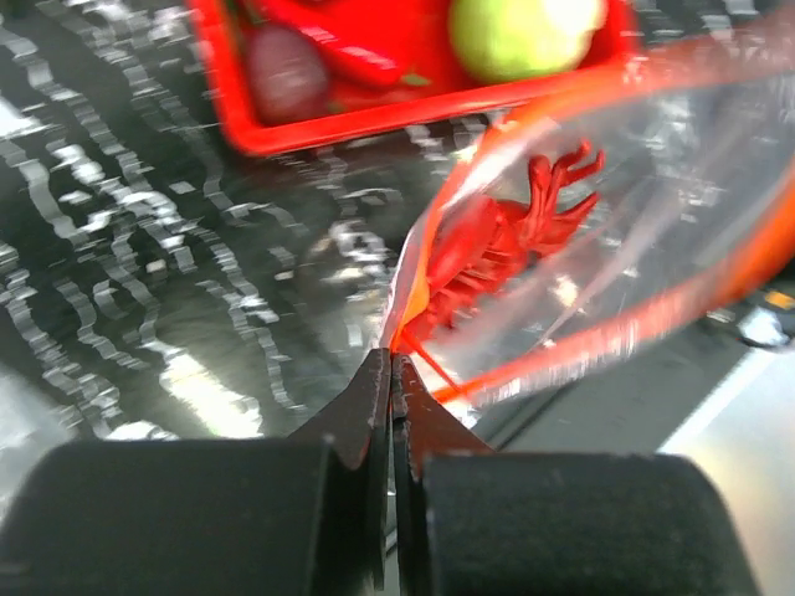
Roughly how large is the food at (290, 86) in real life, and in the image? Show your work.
Real span ≈ 6.1 cm
Opposite edges: (278, 25), (297, 120)
Apparent span = √((297 − 278)² + (120 − 25)²) = 97 px
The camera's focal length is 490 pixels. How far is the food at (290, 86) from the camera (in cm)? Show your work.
Distance = focal length × real span ÷ apparent span = 490 × 6.1 ÷ 97 = 30.8 cm
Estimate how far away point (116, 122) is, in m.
0.334
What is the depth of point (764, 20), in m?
0.481
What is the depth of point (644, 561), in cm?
3.0
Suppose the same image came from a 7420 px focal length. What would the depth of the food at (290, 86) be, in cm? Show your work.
Distance = focal length × real span ÷ apparent span = 7420 × 6.1 ÷ 97 = 466.6 cm
